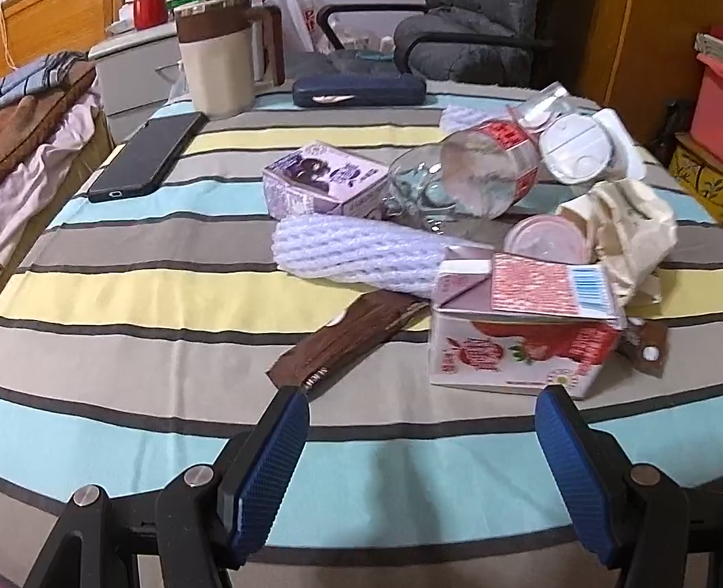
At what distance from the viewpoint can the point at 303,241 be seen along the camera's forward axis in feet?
0.697

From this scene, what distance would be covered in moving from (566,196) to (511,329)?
199 millimetres

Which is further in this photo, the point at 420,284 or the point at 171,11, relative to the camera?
the point at 171,11

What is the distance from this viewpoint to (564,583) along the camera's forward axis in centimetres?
10.9

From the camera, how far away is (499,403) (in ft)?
0.552

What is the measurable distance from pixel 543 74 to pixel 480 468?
0.693 meters

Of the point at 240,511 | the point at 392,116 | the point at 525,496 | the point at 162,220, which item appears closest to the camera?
the point at 240,511

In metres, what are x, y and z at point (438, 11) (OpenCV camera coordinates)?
(0.143, -0.608, 0.739)

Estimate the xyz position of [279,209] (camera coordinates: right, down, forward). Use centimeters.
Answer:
(-5.3, -5.3, 25.9)

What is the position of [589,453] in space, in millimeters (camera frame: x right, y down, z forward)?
(48, 35, 75)

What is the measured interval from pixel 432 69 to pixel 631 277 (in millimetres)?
583

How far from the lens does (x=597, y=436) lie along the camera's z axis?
8.1cm

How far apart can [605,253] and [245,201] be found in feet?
0.769

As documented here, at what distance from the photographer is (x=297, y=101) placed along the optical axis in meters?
0.420

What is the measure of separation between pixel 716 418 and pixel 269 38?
1.577ft

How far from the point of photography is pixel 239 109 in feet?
1.365

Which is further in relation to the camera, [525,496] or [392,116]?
[392,116]

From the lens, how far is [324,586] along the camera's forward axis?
11.8 cm

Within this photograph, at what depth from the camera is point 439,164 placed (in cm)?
21.9

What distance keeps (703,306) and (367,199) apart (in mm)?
224

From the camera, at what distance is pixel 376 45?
1082 mm

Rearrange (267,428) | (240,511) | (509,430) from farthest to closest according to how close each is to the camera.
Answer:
(509,430) > (267,428) > (240,511)

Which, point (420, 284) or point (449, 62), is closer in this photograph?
point (420, 284)
